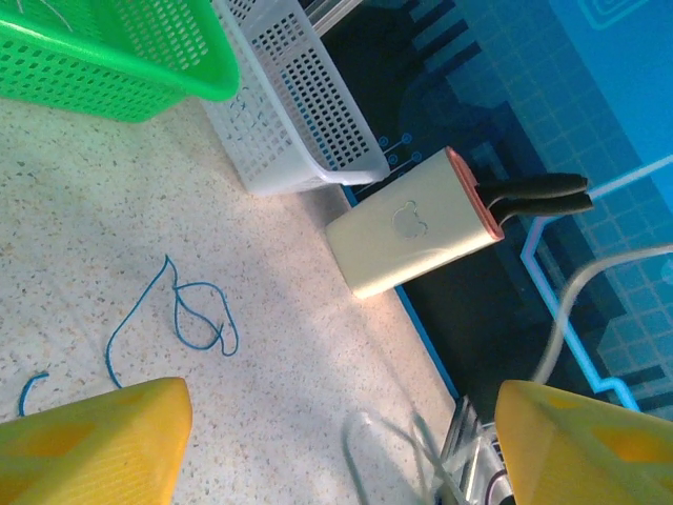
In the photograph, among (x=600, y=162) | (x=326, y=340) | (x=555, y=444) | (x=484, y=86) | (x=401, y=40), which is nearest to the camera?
(x=555, y=444)

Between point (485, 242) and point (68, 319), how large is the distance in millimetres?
432

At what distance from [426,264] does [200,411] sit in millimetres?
334

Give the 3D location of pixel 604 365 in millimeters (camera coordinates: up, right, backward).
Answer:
(-181, 427, -646)

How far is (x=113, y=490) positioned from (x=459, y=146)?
2.306ft

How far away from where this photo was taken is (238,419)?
1.052 ft

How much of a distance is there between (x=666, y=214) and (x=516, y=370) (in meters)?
0.33

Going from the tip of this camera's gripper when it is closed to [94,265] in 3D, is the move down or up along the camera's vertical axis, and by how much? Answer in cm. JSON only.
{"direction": "up", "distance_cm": 2.5}

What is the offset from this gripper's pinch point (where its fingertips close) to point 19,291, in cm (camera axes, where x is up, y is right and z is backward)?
(1.1, -18.7, -14.4)

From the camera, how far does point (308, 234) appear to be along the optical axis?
54.9 cm

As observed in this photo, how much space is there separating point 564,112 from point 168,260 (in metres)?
0.60

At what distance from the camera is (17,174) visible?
0.876 ft

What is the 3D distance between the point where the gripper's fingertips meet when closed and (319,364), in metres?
0.35

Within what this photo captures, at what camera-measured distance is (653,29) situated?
0.56 metres

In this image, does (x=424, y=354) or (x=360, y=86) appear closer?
(x=424, y=354)

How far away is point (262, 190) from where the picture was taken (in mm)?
465

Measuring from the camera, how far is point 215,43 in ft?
1.23

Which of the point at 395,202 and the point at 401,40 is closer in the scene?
the point at 395,202

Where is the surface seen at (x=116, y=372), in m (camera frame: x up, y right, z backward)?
(-0.078, -0.142, -0.261)

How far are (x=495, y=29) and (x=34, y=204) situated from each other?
664 mm

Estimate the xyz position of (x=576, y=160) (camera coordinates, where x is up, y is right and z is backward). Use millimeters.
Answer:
(140, 367, -619)

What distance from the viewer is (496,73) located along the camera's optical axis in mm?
646

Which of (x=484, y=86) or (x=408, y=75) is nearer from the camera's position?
(x=484, y=86)

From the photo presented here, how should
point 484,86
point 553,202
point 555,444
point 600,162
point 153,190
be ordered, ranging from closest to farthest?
point 555,444 → point 153,190 → point 553,202 → point 600,162 → point 484,86

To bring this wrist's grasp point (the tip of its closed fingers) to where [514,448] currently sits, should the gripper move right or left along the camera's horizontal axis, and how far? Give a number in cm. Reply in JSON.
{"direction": "right", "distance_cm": 3.6}

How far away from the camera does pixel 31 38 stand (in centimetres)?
20.9

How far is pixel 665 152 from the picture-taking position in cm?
57.2
